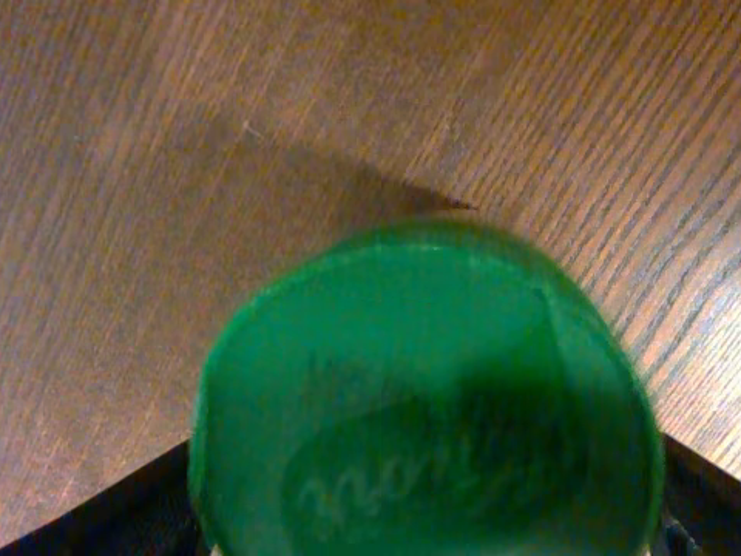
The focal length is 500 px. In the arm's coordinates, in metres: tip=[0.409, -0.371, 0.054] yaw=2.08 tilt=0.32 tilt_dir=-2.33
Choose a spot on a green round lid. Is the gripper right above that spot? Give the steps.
Green round lid: at (425, 422)
Going straight down, the gripper lands at: (425, 460)
Gap right in the picture ≈ 0.002 m
Gap up in the picture ≈ 0.017 m
Picture right, in the arm's axes = (cos(yaw), sin(yaw)) = (cos(2.08), sin(2.08)) = (-0.487, 0.873)
Picture up, in the arm's axes = (-sin(yaw), cos(yaw)) = (-0.873, -0.487)
Move = gap right · picture right + gap up · picture up = 0.002 · (-0.487, 0.873) + 0.017 · (-0.873, -0.487) = (-0.016, -0.007) m
Target = tip + move = (0.409, -0.371) + (-0.016, -0.007) = (0.393, -0.378) m
Length of the move = √((-0.016)² + (-0.007)²) = 0.017 m
Lined up (within 0.02 m)? 0.017 < 0.02, so yes
